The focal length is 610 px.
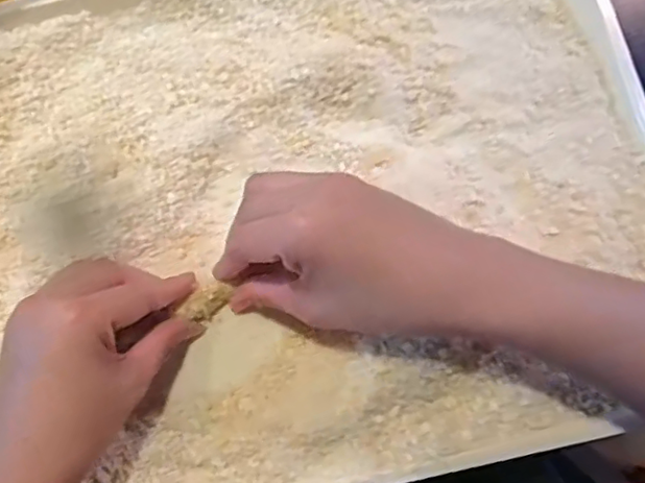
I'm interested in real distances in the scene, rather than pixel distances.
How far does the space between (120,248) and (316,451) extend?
15.0 cm

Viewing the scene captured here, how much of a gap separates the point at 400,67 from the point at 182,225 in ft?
0.50

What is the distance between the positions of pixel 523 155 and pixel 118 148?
228mm

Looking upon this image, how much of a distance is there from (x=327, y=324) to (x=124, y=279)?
0.10 m

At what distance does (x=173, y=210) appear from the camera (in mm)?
328

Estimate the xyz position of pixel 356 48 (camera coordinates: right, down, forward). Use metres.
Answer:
(0.015, -0.106, 0.366)

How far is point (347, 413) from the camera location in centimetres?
31.8

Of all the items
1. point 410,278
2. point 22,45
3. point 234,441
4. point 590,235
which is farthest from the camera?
point 590,235

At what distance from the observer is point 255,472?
0.30 m

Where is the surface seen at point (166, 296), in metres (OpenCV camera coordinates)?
(-0.078, 0.027, 0.294)

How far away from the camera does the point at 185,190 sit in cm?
33.2

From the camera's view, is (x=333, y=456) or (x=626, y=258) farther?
(x=626, y=258)

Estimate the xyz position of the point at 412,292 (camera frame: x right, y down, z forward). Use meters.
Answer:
(0.037, 0.023, 0.279)

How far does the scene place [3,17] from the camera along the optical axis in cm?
33.8

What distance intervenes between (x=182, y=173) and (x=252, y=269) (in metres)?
0.07

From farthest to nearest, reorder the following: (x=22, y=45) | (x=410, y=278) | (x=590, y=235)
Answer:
(x=590, y=235) > (x=22, y=45) > (x=410, y=278)

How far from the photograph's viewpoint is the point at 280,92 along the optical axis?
357 mm

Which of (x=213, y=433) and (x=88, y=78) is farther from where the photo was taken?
(x=88, y=78)

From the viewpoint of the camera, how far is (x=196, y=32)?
36.4cm

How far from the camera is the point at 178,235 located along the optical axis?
0.33m

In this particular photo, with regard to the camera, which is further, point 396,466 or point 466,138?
point 466,138

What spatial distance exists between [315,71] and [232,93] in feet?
0.16

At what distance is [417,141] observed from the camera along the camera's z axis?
37.0 cm
